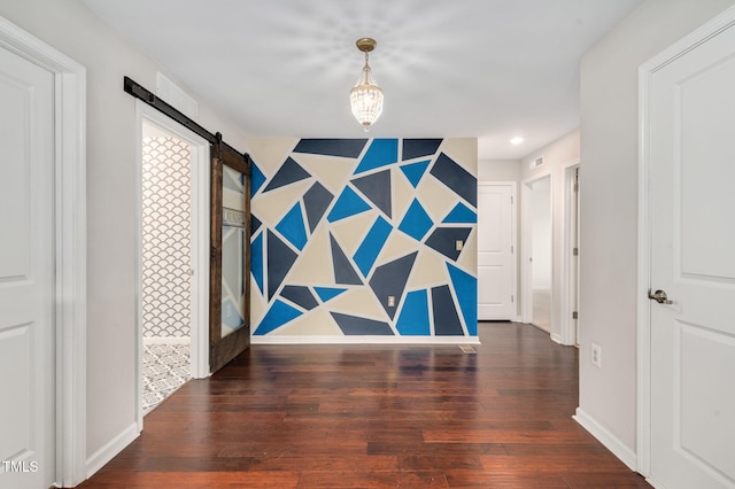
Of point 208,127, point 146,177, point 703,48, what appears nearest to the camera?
point 703,48

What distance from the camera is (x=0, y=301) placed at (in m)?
1.51

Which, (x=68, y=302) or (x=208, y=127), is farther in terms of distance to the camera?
(x=208, y=127)

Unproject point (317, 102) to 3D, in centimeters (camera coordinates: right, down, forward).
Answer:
(-44, -126, 321)

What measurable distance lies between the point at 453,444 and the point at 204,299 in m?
2.38

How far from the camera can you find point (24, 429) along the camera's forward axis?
1622mm

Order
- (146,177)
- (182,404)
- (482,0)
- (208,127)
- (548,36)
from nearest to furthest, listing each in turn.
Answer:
(482,0) → (548,36) → (182,404) → (208,127) → (146,177)

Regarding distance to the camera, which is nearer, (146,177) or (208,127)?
(208,127)

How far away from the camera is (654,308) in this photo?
1.83 m

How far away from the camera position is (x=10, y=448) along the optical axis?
1559mm

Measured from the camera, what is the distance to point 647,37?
6.07 feet

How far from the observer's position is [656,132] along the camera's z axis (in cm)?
180

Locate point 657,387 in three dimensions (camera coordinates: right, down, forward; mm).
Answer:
(1438, 709, 1793)

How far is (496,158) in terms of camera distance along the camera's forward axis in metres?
5.40

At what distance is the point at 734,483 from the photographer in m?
1.45

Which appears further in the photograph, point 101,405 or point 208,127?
point 208,127

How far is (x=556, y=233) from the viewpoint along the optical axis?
4480 millimetres

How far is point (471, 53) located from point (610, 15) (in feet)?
2.48

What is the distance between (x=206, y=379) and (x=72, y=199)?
2009mm

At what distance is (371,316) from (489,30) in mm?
3153

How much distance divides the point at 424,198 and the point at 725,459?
3.30m

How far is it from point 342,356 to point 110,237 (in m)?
2.45

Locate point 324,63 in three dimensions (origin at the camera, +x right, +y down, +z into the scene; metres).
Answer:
(-0.30, -1.26, 2.52)
